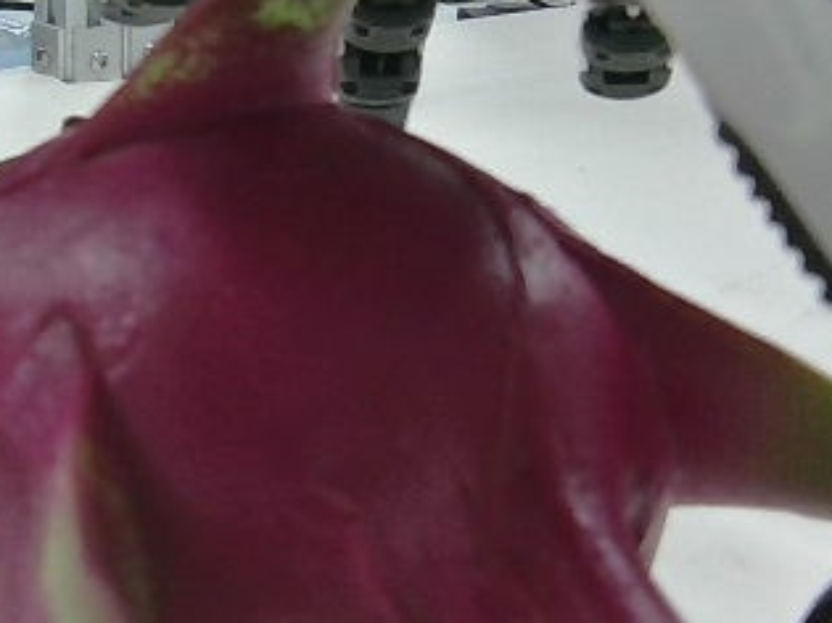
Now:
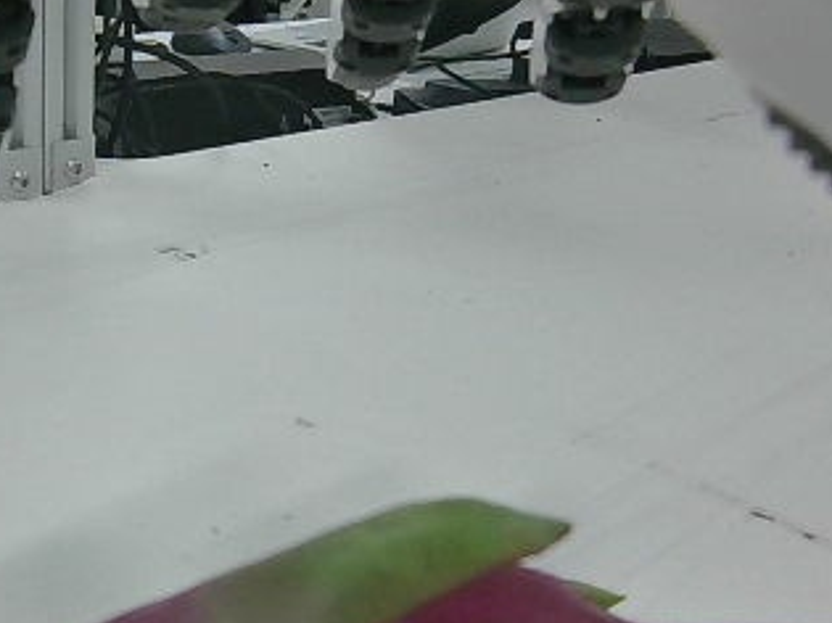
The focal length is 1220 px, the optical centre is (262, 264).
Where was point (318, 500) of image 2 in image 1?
hidden
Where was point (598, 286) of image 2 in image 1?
[710, 157]
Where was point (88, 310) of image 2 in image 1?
hidden
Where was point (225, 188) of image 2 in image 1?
hidden
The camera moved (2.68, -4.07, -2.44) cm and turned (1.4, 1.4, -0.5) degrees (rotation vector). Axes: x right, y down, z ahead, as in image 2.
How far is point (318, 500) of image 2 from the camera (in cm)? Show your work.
In image 1: hidden, so can't triangulate
Estimated depth ≈ 35.4 cm
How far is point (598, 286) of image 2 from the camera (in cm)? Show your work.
In image 1: (710, 157)
Lens distortion: small
Without the rotation = (710, 157) rotated by (-1.4, -1.4, 0.5) degrees = (676, 192)
Parallax in y = 192 - 286 = -94 px
Pixels from centre = 192 - 264 = -72 px
Depth = (focal length × move down - pixels from centre × move ahead) / parallax = (1220 × (-4.07) - (-72) × (-2.44)) / (-94) = (-4965.4 - 175.68) / (-94) = -5141.08 / (-94) = 54.7 cm
